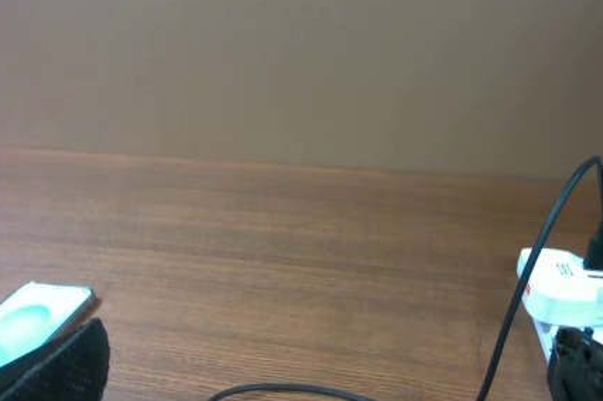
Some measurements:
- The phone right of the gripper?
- nope
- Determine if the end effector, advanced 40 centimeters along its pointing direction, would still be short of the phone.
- nope
